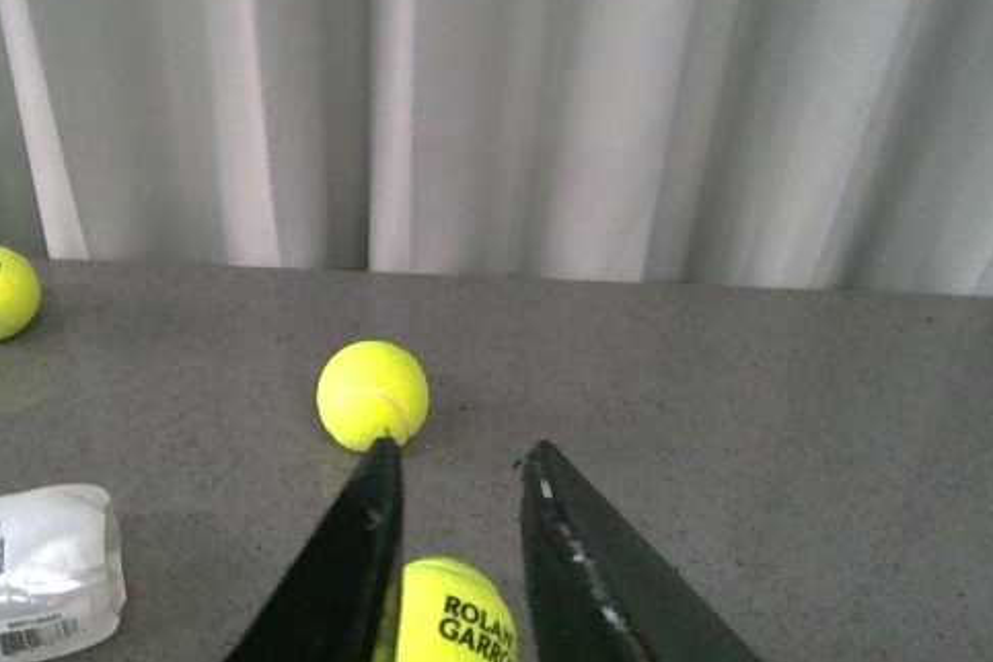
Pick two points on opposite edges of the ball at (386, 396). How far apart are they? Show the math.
True size: about 6.6 cm
Opposite edges: (317, 396), (428, 396)
Size in pixels = 428 - 317 = 111 px
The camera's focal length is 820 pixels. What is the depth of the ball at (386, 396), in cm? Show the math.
Depth = focal length * true size / size in pixels = 820 * 6.6 / 111 = 48.8 cm
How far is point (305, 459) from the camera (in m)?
0.500
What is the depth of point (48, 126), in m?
0.637
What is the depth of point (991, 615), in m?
0.410
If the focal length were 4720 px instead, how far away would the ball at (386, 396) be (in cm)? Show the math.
Depth = focal length * true size / size in pixels = 4720 * 6.6 / 111 = 280.6 cm
